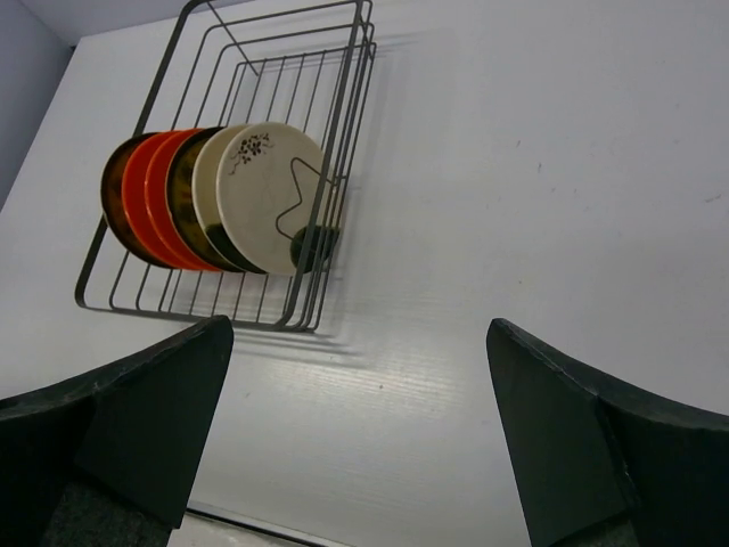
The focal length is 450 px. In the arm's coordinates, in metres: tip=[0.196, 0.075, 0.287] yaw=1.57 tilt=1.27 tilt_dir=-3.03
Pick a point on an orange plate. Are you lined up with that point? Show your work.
Orange plate: at (155, 185)
Where the gripper would land if lowered straight down: (477, 403)
Offset right in the image: about -0.261 m
Offset up in the image: about 0.191 m
Image right, in the arm's axes = (cos(yaw), sin(yaw)) = (cos(1.57), sin(1.57)) = (0.001, 1.000)
Image up, in the arm's axes = (-sin(yaw), cos(yaw)) = (-1.000, 0.001)
Move = offset right * image right + offset up * image up = -0.261 * (0.001, 1.000) + 0.191 * (-1.000, 0.001) = (-0.191, -0.261) m
Goal = tip + move = (0.196, 0.075) + (-0.191, -0.261) = (0.005, -0.186) m
Length of the move = sqrt((-0.191)^2 + (-0.261)^2) = 0.323 m
Lined up (within 0.02 m)? 0.323 >= 0.02, so no
